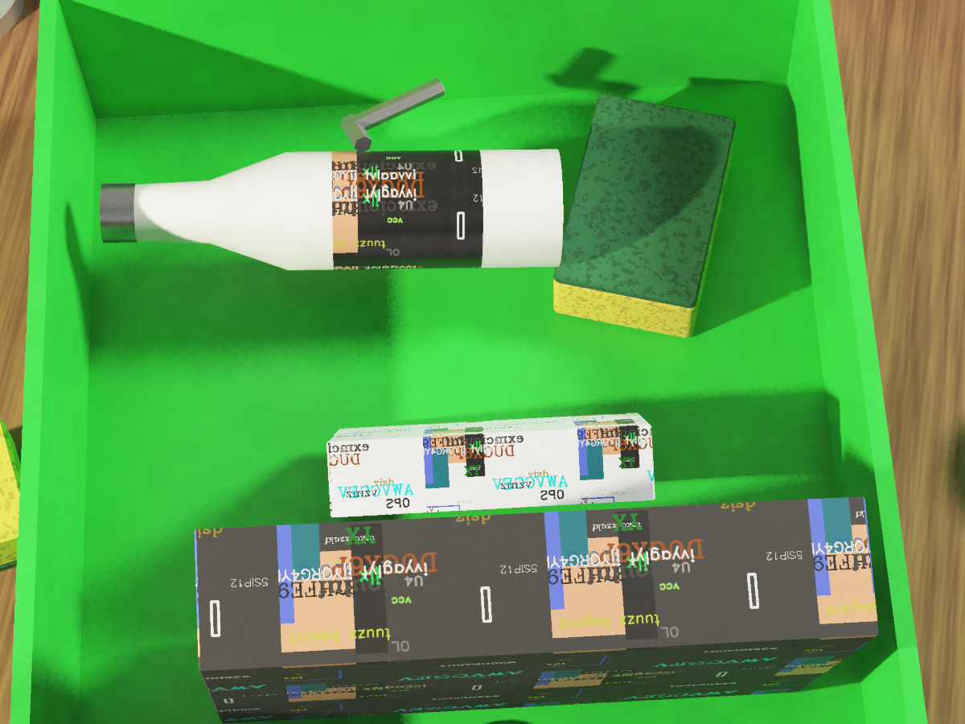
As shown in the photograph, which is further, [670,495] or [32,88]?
[32,88]

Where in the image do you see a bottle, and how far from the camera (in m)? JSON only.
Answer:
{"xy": [359, 210], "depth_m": 1.201}

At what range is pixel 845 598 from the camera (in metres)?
1.01

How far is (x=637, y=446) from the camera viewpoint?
1.14 m

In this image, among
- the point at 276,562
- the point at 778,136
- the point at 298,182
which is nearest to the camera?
the point at 276,562

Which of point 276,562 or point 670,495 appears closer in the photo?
point 276,562

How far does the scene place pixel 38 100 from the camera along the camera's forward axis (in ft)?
3.96

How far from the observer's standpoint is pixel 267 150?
132.7 centimetres

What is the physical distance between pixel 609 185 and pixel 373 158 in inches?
5.18

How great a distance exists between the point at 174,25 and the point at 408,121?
0.14 meters

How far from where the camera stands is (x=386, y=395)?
4.128 ft

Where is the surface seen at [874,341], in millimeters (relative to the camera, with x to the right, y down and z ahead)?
(184, -10, 1134)

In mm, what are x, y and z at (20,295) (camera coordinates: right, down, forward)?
(-247, -35, 1294)

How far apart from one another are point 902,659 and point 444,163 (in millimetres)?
341

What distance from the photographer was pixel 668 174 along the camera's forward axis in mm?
1266

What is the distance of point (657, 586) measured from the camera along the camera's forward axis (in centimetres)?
100.3

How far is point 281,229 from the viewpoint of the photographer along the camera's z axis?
3.943ft

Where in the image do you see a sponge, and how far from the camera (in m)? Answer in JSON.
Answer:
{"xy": [644, 215], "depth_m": 1.256}

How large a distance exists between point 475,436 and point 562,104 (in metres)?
0.27
